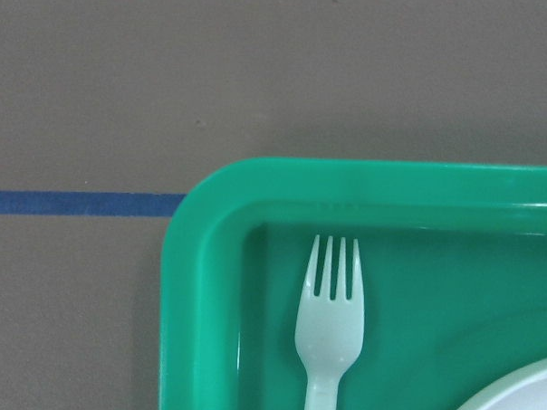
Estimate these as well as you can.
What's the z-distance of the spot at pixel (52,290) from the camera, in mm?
179 millimeters
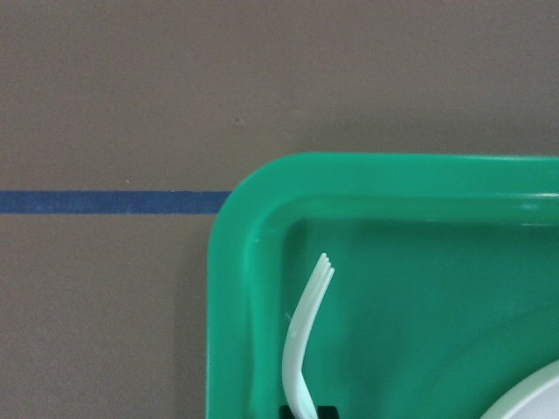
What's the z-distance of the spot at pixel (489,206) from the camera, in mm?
155 millimeters
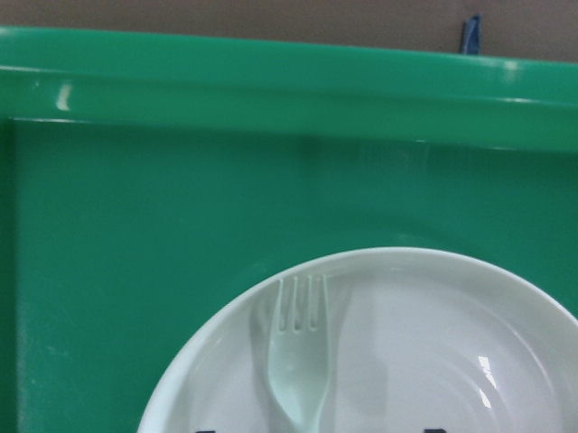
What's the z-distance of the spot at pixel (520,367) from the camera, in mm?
158 millimeters
